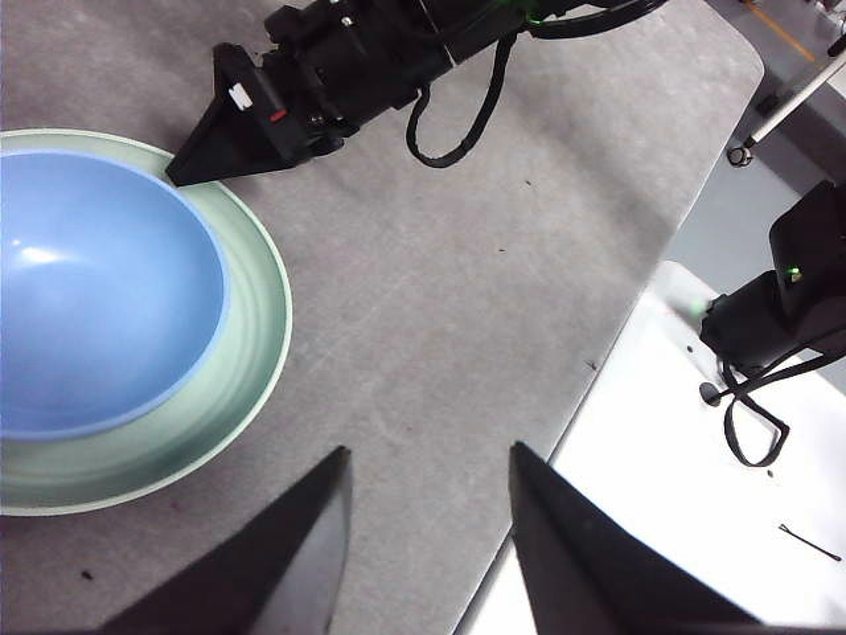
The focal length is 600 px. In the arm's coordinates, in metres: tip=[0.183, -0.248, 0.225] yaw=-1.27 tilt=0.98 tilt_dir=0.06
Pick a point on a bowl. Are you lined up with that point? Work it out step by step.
Bowl: pixel (91, 291)
Spot straight below the gripper: (287, 606)
Offset right in the image ~ -0.121 m
Offset up in the image ~ 0.140 m
Image right, in the arm's axes = (cos(yaw), sin(yaw)) = (cos(-1.27), sin(-1.27)) = (0.296, -0.955)
Image up, in the arm's axes = (-sin(yaw), cos(yaw)) = (0.955, 0.296)
Move = offset right * image right + offset up * image up = -0.121 * (0.296, -0.955) + 0.140 * (0.955, 0.296) = (0.098, 0.157) m
Goal = tip + move = (0.183, -0.248) + (0.098, 0.157) = (0.281, -0.091) m
Distance to move = sqrt(0.098**2 + 0.157**2) = 0.185 m
Lined up (within 0.02 m)? 0.185 >= 0.02, so no
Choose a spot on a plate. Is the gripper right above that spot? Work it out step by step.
Plate: pixel (265, 304)
Spot straight below the gripper: (287, 606)
Offset right in the image ~ -0.036 m
Offset up in the image ~ 0.146 m
Image right, in the arm's axes = (cos(yaw), sin(yaw)) = (cos(-1.27), sin(-1.27)) = (0.296, -0.955)
Image up, in the arm's axes = (-sin(yaw), cos(yaw)) = (0.955, 0.296)
Move = offset right * image right + offset up * image up = -0.036 * (0.296, -0.955) + 0.146 * (0.955, 0.296) = (0.129, 0.078) m
Goal = tip + move = (0.183, -0.248) + (0.129, 0.078) = (0.312, -0.170) m
Distance to move = sqrt(0.129**2 + 0.078**2) = 0.151 m
Lined up (within 0.02 m)? 0.151 >= 0.02, so no
